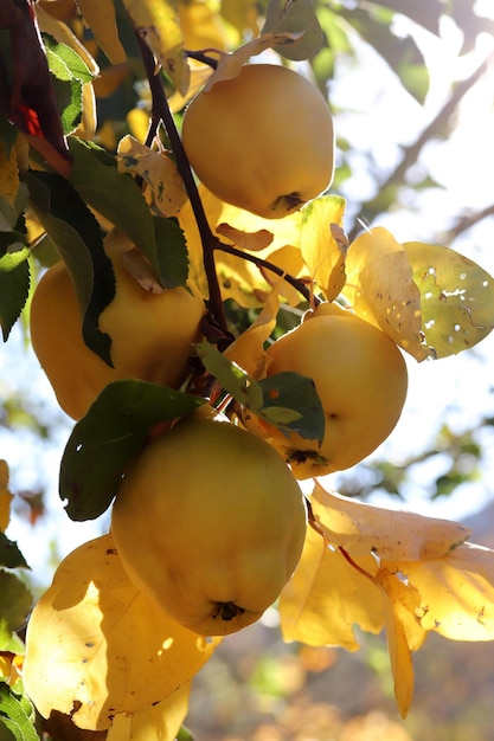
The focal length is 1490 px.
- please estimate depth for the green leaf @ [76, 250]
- The green leaf @ [76, 250] sits about 0.627 metres away.
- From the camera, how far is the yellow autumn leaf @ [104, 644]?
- Its depth is about 0.660 metres.
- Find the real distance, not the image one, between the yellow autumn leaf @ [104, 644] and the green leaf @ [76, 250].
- About 0.176 metres, straight-line.
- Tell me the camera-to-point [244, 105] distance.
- Its depth is about 0.671 metres.
